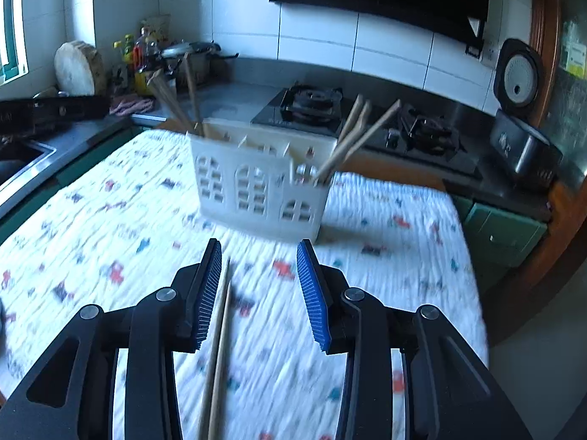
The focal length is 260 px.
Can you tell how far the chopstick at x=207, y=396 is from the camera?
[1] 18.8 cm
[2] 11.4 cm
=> [1]
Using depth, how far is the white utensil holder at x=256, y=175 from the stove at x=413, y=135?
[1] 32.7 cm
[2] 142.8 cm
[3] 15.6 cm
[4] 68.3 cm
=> [4]
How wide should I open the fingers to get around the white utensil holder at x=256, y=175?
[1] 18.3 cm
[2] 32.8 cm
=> [1]
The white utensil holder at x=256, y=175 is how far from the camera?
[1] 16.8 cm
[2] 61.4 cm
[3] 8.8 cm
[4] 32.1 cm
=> [4]
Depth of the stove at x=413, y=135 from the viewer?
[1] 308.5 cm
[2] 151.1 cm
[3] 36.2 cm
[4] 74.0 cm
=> [4]
